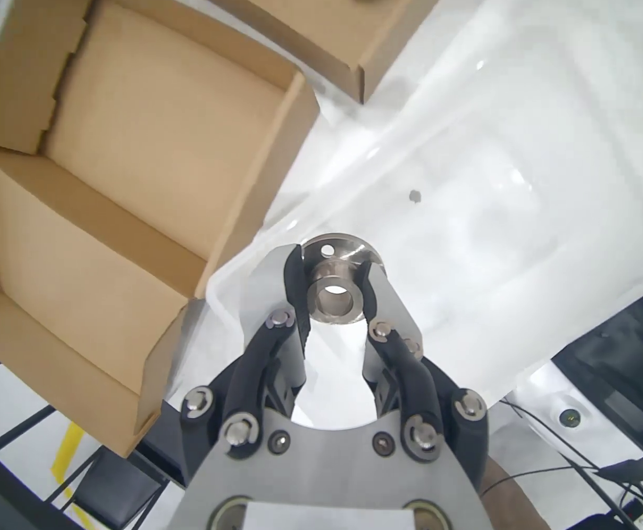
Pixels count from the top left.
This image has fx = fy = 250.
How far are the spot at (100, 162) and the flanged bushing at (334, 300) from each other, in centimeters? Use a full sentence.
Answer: The straight-line distance between the spot at (100, 162) and the flanged bushing at (334, 300) is 31.2 cm.
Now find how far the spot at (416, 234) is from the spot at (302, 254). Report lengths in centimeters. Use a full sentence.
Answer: The distance of the spot at (302, 254) from the spot at (416, 234) is about 16.1 cm.
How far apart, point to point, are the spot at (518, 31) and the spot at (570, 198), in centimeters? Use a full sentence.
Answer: The estimated distance from the spot at (570, 198) to the spot at (518, 31) is 16.6 cm.
